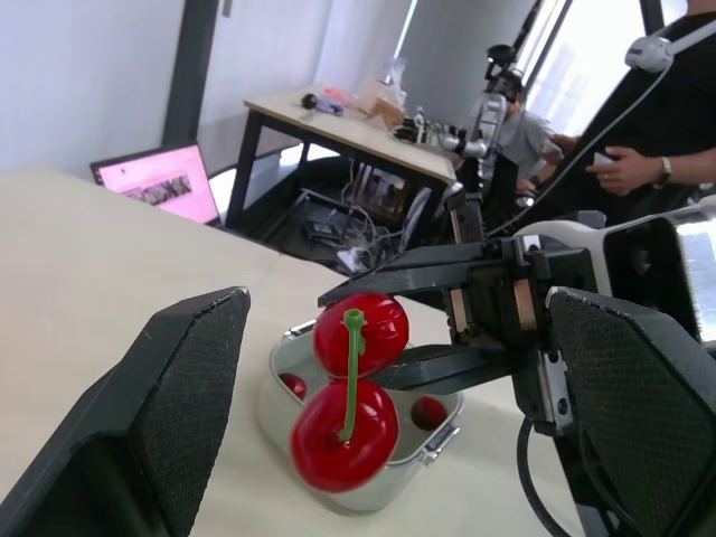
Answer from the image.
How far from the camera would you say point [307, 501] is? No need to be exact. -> 335 mm
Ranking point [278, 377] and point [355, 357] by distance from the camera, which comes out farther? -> point [278, 377]
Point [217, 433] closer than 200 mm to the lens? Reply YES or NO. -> YES
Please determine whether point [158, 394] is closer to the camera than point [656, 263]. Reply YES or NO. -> YES
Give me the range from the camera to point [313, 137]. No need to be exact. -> 1443 mm
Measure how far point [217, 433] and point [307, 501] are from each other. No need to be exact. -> 293 mm
